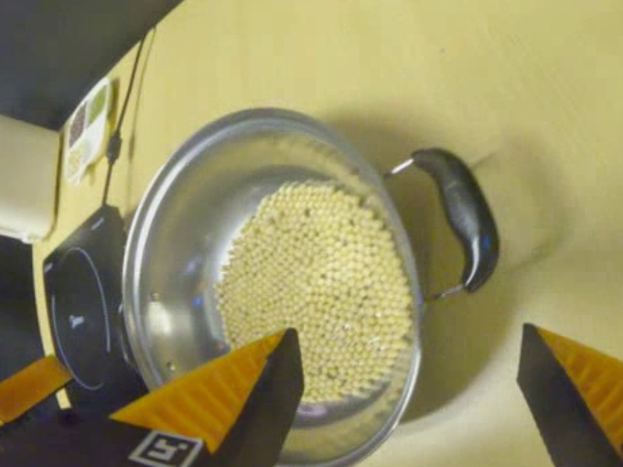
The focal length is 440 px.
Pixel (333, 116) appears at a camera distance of 32.7 cm.
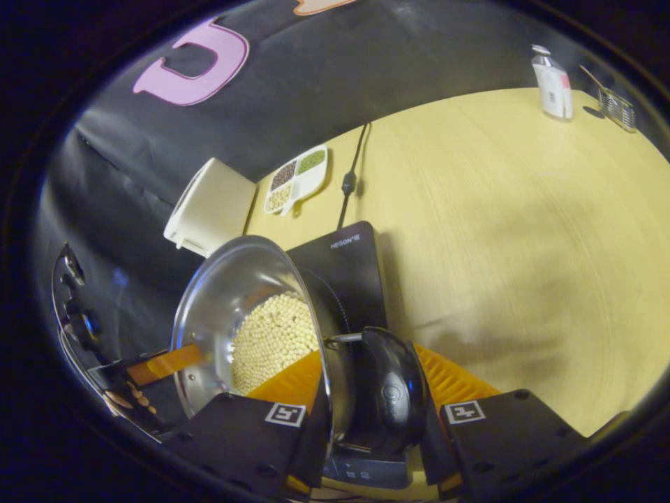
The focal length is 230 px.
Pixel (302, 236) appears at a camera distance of 36.0 cm.
